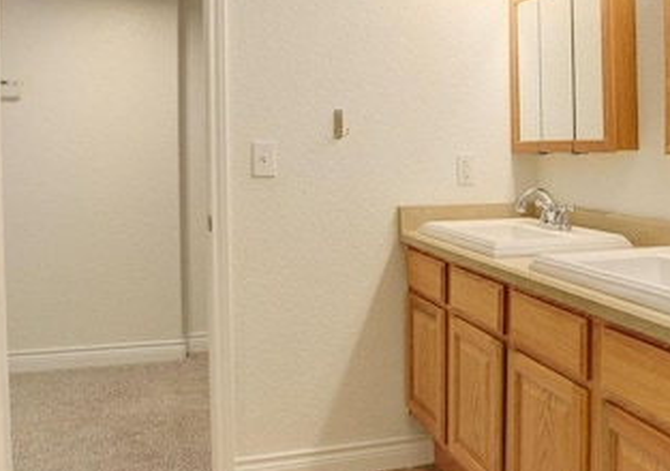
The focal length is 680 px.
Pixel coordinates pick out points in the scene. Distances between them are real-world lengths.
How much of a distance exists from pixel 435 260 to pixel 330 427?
2.46 feet

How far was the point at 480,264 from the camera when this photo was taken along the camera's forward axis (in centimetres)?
192

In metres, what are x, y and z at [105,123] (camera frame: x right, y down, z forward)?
(-1.25, -0.62, 3.67)

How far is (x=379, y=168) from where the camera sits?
2.45m

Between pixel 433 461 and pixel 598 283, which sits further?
pixel 433 461

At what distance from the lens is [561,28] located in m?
2.23

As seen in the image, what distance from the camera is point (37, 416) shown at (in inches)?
122

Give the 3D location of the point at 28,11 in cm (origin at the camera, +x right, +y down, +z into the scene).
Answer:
(-160, -118, 349)

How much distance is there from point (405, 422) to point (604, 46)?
4.94 ft

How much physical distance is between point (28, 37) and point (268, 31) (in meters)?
1.88

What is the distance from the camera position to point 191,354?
394cm

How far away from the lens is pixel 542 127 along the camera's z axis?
7.75ft

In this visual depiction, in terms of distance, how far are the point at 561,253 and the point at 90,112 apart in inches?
107

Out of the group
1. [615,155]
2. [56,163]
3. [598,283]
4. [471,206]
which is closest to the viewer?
[598,283]

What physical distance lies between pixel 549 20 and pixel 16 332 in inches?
120

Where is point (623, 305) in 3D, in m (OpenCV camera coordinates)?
(0.58, 0.14, 1.35)

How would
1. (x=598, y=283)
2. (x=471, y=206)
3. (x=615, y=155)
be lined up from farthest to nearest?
(x=471, y=206), (x=615, y=155), (x=598, y=283)

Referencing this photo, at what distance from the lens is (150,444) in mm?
2813

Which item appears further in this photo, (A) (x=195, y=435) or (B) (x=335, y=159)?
(A) (x=195, y=435)

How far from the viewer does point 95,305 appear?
3.76 meters

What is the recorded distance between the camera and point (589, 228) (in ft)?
7.43

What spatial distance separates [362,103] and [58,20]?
2.05m
